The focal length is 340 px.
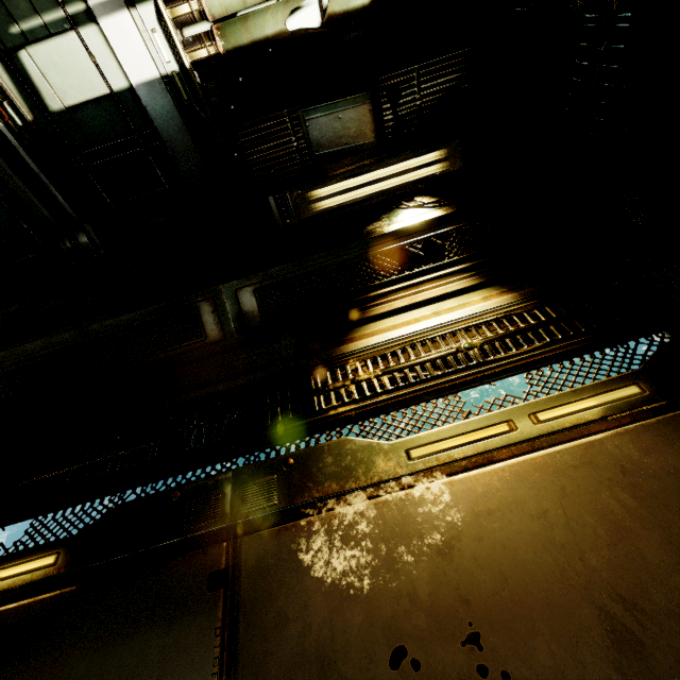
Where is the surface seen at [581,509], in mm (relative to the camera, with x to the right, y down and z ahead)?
(1174, 823, 1651)

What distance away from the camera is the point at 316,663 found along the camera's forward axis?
149cm

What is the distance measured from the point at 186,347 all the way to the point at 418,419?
215 cm

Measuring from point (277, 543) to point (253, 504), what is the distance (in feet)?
0.87

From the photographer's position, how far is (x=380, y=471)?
1.97 metres

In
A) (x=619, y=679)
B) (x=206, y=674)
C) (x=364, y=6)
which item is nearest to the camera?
(x=619, y=679)

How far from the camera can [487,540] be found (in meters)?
1.66

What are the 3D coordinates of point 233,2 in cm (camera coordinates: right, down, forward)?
(-100, -316, 319)

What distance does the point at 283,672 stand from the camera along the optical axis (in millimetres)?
1499

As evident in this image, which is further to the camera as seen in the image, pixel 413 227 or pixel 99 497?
pixel 413 227

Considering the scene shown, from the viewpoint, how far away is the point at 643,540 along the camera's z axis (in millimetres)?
1520

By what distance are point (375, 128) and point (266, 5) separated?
65.1 inches

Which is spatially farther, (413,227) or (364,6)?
(364,6)

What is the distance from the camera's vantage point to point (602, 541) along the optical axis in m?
1.55

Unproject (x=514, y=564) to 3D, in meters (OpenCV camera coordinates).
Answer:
(0.81, 1.04, 1.57)

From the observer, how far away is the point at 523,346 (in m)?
2.39

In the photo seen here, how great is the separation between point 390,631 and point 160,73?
4.86 m

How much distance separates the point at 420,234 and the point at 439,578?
99.5 inches

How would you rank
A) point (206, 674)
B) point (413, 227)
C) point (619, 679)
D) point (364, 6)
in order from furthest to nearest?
point (364, 6) > point (413, 227) > point (206, 674) > point (619, 679)

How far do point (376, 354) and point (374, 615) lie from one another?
5.16 feet

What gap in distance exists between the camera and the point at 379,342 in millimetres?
2688

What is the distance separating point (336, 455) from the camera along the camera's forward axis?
210 cm

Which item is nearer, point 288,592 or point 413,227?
point 288,592
